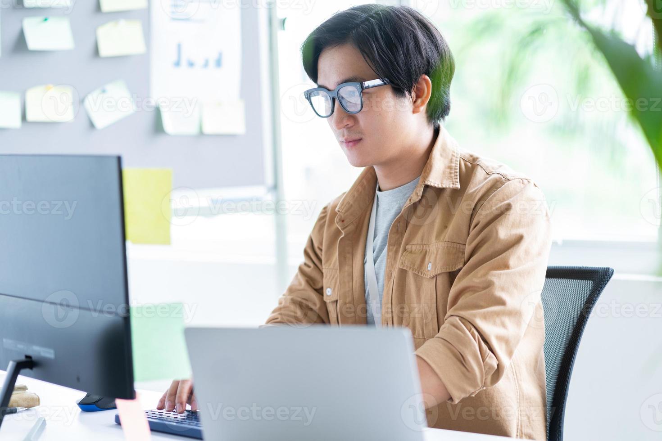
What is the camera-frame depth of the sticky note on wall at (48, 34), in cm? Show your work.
Edge pixels: (23, 33), (72, 33)
Real size across the line of sight ≈ 8.8 cm
Size in pixels = 72 - 23 = 49 px
Focal length ≈ 2410 px
Depth = focal length × real size / size in pixels = 2410 × 8.8 / 49 = 432.8 cm
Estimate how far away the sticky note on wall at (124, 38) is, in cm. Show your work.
Edge pixels: (95, 38), (144, 38)
Real size across the line of sight ≈ 8.9 cm
Size in pixels = 144 - 95 = 49 px
Depth = focal length × real size / size in pixels = 2410 × 8.9 / 49 = 437.7 cm
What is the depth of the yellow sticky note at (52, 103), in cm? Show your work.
Edge pixels: (24, 103), (73, 103)
Real size across the line of sight ≈ 8.8 cm
Size in pixels = 73 - 24 = 49 px
Depth = focal length × real size / size in pixels = 2410 × 8.8 / 49 = 432.8 cm
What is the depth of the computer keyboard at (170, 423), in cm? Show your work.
Edge pixels: (149, 425), (201, 425)
Real size across the line of sight ≈ 8.4 cm
Size in pixels = 201 - 149 = 52 px
Depth = focal length × real size / size in pixels = 2410 × 8.4 / 52 = 389.3 cm
